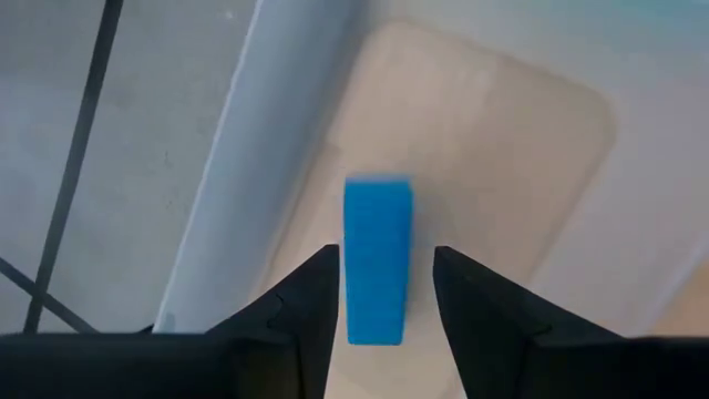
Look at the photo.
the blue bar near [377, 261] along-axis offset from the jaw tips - 2.3 centimeters
